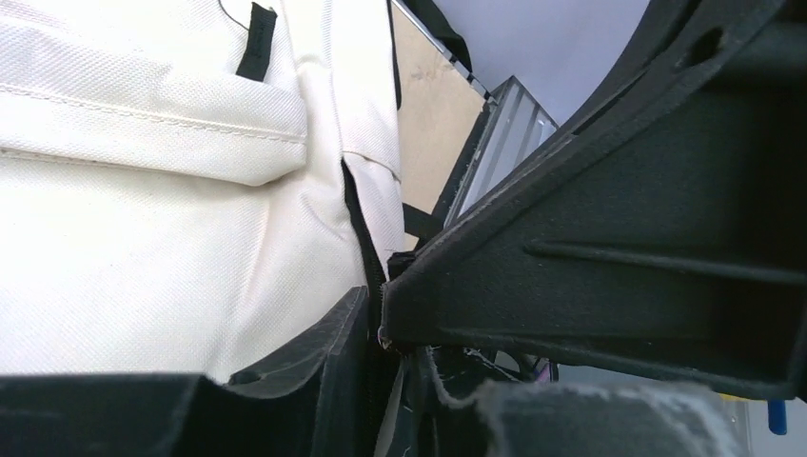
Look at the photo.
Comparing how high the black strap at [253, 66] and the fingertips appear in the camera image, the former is higher.
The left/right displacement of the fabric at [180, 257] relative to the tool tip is 7.8 centimeters to the left.
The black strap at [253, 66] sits 11.6 centimeters from the gripper's fingertips.
